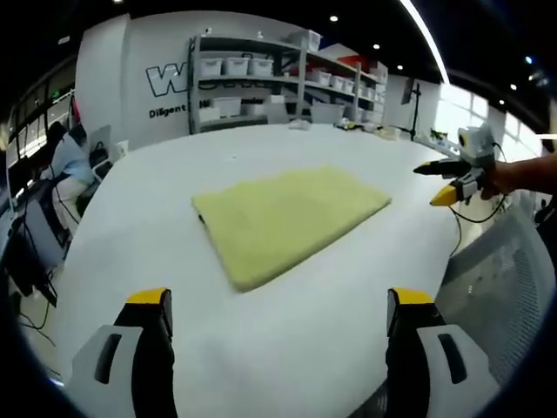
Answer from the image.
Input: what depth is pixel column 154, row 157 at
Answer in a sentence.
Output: Looking through the camera, pixel column 154, row 157 is about 585 millimeters away.
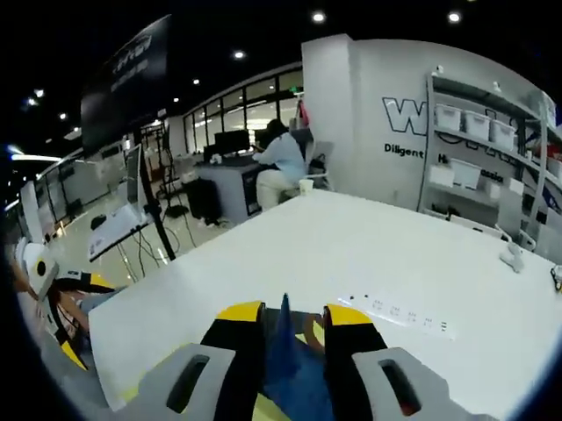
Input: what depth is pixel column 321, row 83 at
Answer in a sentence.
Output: Looking through the camera, pixel column 321, row 83 is about 1941 millimeters away.
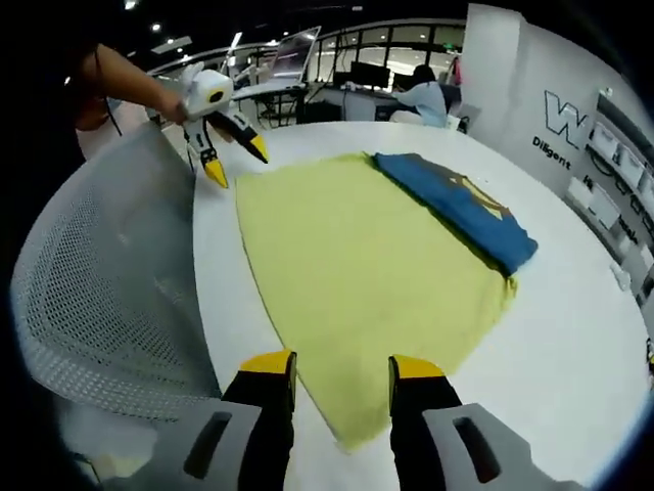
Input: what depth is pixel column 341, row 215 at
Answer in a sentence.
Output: Looking through the camera, pixel column 341, row 215 is about 262 millimeters away.
